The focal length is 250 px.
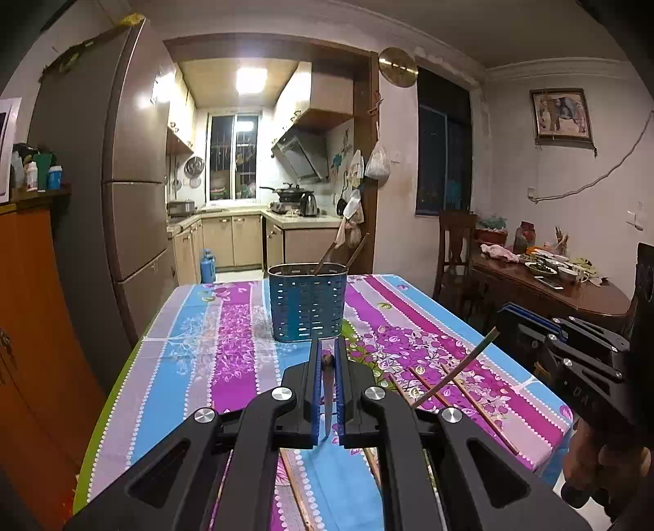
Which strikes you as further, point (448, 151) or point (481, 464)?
point (448, 151)

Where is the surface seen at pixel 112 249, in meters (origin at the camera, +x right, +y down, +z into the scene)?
(-0.743, -0.101, 0.637)

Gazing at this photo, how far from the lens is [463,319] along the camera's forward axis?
2.037 m

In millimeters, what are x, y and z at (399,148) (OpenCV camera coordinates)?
(532, -946, 1600)

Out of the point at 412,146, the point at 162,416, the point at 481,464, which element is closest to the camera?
the point at 481,464

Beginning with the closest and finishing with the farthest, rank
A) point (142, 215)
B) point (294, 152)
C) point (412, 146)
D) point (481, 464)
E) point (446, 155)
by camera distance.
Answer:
point (481, 464) → point (142, 215) → point (412, 146) → point (446, 155) → point (294, 152)

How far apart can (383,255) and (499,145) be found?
171.7 cm

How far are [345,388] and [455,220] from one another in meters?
2.237

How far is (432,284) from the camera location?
2127 mm

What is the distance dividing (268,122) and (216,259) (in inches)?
84.83

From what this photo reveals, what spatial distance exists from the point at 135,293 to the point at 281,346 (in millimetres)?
717

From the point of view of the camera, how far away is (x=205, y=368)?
0.399 m

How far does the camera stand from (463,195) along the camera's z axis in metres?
2.129

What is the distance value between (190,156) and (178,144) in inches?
26.74

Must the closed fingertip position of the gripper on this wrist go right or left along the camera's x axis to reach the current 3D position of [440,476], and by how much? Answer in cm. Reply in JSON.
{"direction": "right", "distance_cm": 3.1}

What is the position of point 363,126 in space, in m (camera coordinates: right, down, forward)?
(0.272, -1.105, 1.585)

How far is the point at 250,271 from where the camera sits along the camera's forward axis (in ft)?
10.667

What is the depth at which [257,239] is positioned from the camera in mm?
3162

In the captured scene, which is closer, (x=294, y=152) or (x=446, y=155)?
(x=446, y=155)

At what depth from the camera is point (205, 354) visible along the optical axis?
436 mm

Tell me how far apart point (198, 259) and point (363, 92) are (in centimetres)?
235.5

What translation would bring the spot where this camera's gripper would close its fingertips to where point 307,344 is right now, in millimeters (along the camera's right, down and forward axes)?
(-36, 98, 363)

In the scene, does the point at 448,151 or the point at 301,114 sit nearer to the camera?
the point at 301,114

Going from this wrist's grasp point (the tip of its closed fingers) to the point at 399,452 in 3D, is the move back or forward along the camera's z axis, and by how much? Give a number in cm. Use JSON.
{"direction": "back", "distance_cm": 8.1}

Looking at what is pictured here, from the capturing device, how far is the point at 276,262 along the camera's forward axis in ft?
7.253

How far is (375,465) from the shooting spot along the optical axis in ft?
0.797

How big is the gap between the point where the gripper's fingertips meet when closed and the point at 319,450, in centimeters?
23.2
